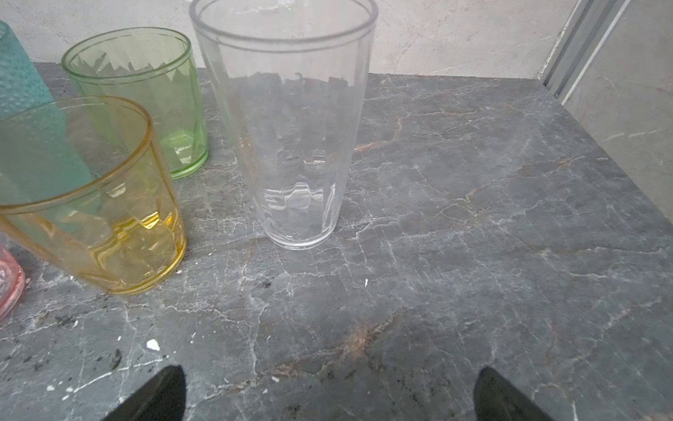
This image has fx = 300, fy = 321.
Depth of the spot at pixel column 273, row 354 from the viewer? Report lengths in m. Around 0.172m.
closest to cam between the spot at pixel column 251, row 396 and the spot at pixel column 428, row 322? The spot at pixel column 251, row 396.
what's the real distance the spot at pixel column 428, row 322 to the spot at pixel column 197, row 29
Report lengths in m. Somewhere around 0.191m.
